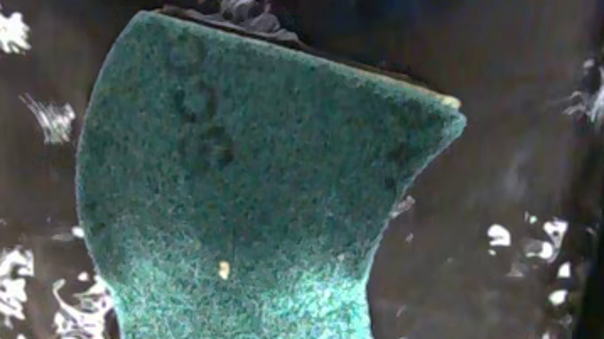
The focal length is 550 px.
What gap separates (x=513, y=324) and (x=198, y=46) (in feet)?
0.353

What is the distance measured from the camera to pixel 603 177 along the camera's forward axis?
0.140 meters

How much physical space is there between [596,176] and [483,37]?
0.044m

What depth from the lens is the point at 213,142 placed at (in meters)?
0.099

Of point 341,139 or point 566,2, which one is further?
point 566,2

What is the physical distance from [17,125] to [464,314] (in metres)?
0.121

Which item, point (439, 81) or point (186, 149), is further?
point (439, 81)

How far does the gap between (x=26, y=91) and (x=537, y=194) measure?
0.125 m

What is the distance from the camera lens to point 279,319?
107mm

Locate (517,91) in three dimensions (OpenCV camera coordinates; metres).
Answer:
(0.051, -0.018, 0.137)

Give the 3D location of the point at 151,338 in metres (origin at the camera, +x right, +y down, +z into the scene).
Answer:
(-0.030, 0.033, 0.104)

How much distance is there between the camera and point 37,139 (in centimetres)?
12.5

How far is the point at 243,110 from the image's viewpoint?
99mm

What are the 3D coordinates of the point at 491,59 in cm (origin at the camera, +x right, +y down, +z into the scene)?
(4.4, -2.6, 13.5)

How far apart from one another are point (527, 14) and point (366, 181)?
0.062 metres

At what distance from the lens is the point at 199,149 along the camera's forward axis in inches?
3.92

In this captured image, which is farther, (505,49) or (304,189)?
(505,49)

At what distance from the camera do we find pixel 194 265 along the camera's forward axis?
4.05 inches

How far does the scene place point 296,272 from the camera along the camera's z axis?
10.7cm

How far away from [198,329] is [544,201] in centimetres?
9.1

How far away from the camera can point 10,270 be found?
128 millimetres
